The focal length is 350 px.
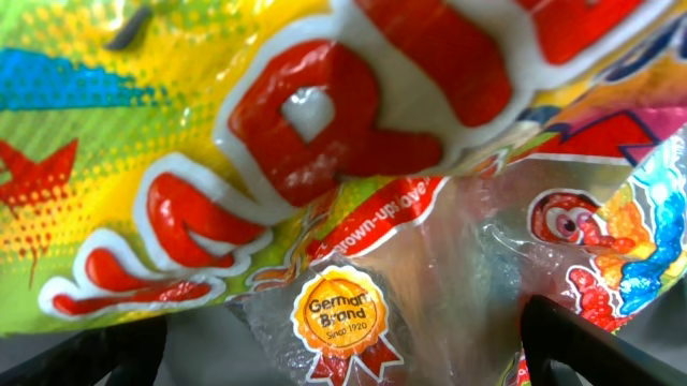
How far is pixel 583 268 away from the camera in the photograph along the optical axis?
0.093 meters

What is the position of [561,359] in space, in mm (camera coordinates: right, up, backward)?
(47, -36, -76)

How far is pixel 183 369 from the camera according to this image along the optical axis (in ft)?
0.351

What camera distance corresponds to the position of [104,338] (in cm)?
7.1

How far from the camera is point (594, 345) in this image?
68mm

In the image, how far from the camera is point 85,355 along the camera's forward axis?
0.217ft

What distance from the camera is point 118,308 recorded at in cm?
6.1

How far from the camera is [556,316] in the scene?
79 millimetres

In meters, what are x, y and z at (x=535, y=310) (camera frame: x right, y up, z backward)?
(0.048, -0.029, -0.087)

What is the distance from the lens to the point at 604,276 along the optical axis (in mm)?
93

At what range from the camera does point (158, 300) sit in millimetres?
62
